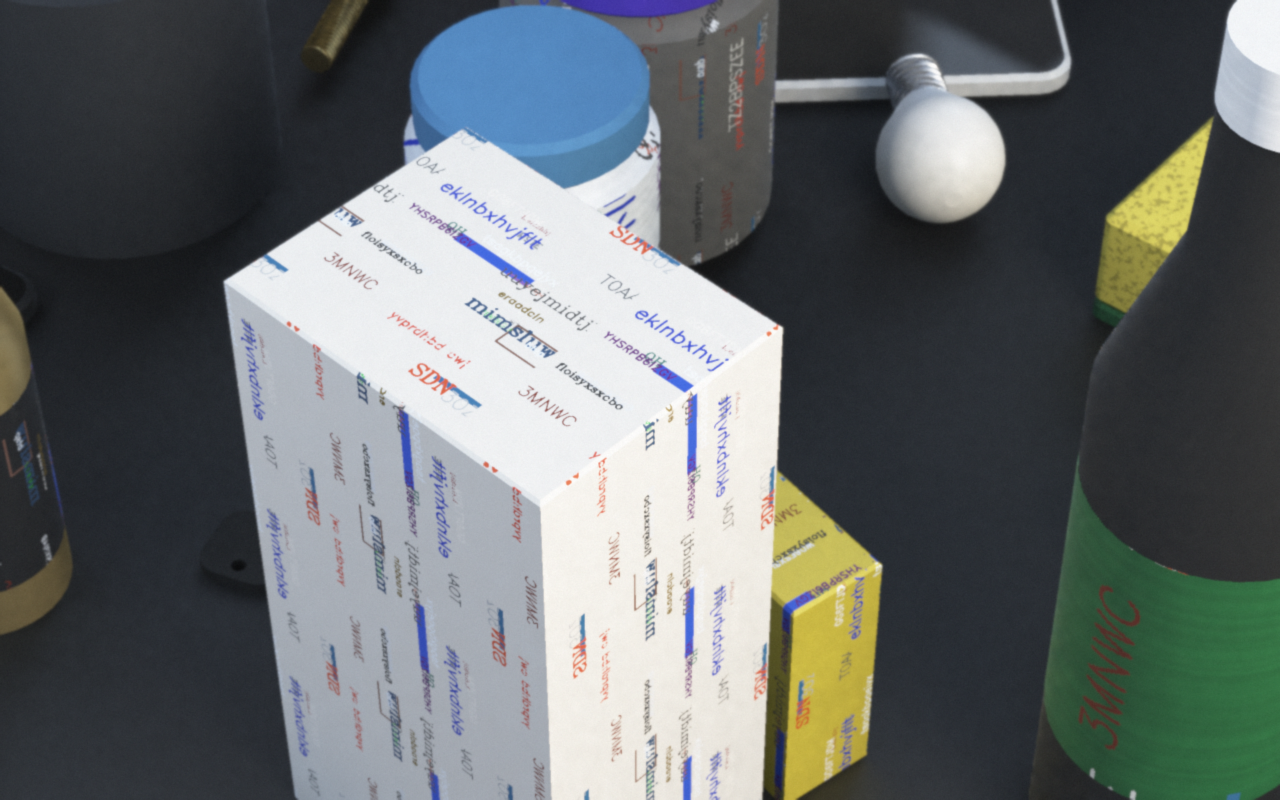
In this image, the depth of the box @ (508, 496) is roughly 21.2 in.
Of the spot at (453, 613) and the bulb @ (936, 146), the shallower in depth is the spot at (453, 613).
The photo places the spot at (718, 537) at a depth of 23.3 in.
Looking through the camera, the spot at (1122, 733) is about 24.8 in away.
In this photo, of the spot at (595, 188) and the spot at (728, 239), the one closer to the camera is the spot at (595, 188).
In camera coordinates, the spot at (1096, 697) has a depth of 24.8 in.
The distance from the bulb @ (936, 146) to the spot at (728, 239) is 2.5 in.
Relative to the camera, the spot at (797, 557) sits at a depth of 25.8 in.
